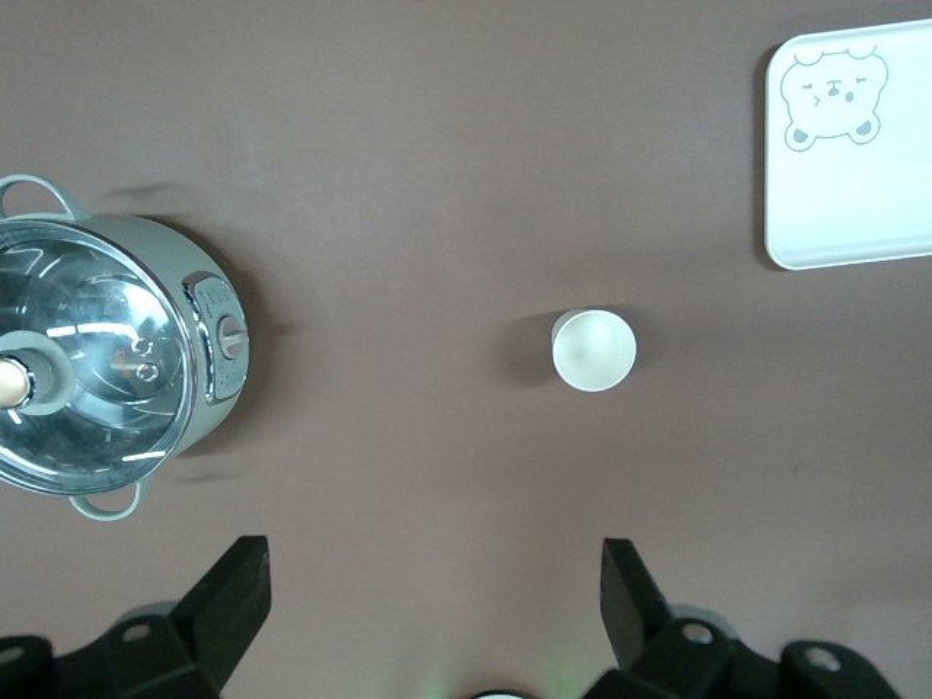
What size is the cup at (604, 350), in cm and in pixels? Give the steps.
Real size ~ 7.7 cm
Edge pixels: (552, 350), (635, 350)
Apparent size = 635 - 552 = 83 px
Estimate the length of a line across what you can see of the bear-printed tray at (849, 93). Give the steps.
Real size ~ 22.0 cm
Edge pixels: (848, 31), (848, 262)
Apparent size = 262 - 31 = 231 px
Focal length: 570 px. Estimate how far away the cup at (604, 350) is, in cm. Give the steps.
Distance = focal length * real size / apparent size = 570 * 7.7 / 83 = 52.9 cm
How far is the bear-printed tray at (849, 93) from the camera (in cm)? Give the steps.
Distance = focal length * real size / apparent size = 570 * 22.0 / 231 = 54.3 cm
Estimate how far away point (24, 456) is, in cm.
51.5
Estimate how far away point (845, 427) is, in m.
0.626
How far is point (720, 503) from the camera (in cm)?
64.7
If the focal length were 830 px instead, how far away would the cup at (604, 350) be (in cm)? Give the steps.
Distance = focal length * real size / apparent size = 830 * 7.7 / 83 = 77.0 cm
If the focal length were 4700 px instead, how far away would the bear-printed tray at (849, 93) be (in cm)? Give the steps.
Distance = focal length * real size / apparent size = 4700 * 22.0 / 231 = 447.6 cm
